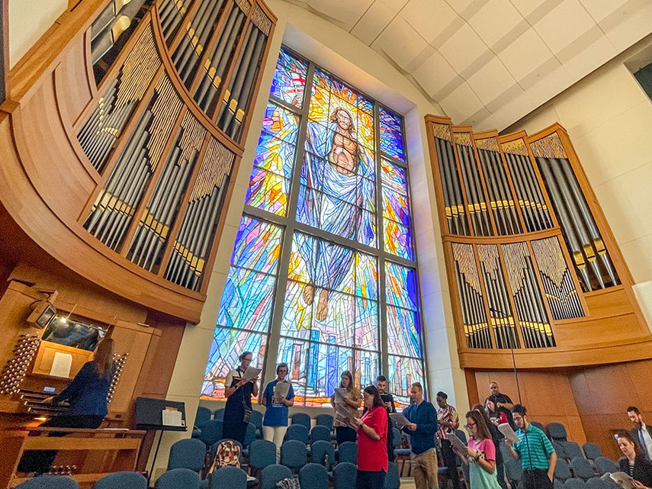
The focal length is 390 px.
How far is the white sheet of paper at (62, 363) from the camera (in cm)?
321.5
